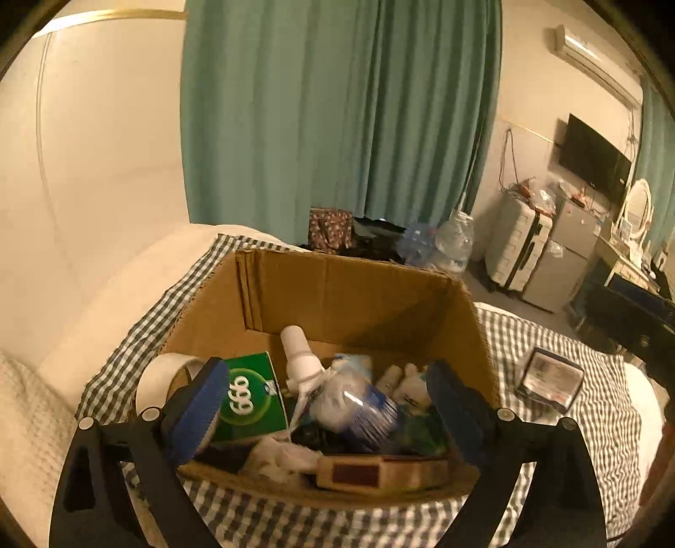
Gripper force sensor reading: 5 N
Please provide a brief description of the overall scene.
The photograph shows the interior of a room, with a container of assorted household items resting on a patterned cloth in the foreground. Two gripper fingers extend into view at the lower edge. Long drapes, luggage and various furnishings are visible in the background.
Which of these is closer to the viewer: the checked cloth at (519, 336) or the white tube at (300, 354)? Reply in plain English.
Pretty sure it's the white tube.
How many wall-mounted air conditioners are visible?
One air conditioner.
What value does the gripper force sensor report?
The gripper force sensor reports 5 N.
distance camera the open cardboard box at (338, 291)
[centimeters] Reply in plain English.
Roughly 29.6 cm.
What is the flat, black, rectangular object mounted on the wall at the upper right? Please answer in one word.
Television
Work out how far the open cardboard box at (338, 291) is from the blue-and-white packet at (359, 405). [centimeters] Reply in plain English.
About 13.0 cm, straight-line.
